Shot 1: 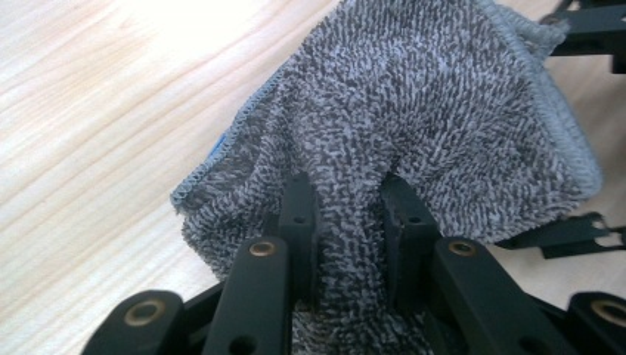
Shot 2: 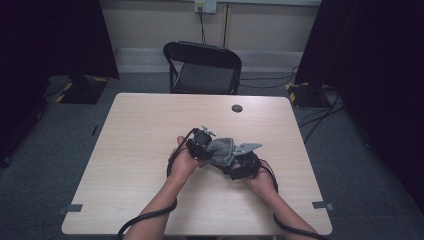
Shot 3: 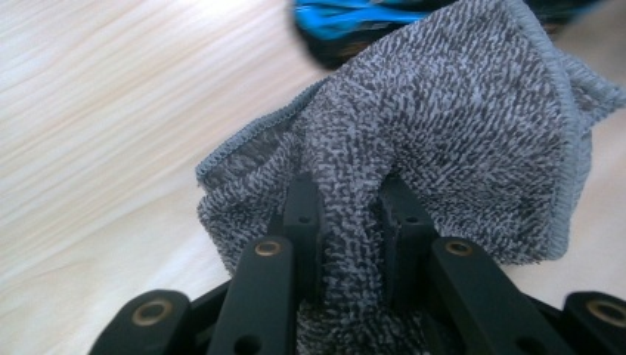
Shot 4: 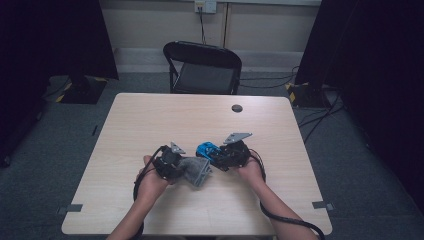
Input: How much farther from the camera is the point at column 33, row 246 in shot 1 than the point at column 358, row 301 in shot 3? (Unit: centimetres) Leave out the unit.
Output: 7.9
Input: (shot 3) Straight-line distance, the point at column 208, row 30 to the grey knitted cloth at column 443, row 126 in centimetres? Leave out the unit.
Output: 15.0
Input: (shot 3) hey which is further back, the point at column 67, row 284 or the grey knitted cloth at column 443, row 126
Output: point at column 67, row 284
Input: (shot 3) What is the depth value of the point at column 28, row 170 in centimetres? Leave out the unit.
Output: 15.5
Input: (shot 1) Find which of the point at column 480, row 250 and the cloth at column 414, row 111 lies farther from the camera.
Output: cloth at column 414, row 111
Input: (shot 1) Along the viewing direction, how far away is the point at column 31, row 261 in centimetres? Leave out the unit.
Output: 14.6
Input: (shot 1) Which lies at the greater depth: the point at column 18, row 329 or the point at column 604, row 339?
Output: point at column 18, row 329
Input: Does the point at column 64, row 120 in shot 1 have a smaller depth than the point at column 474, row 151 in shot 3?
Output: No.
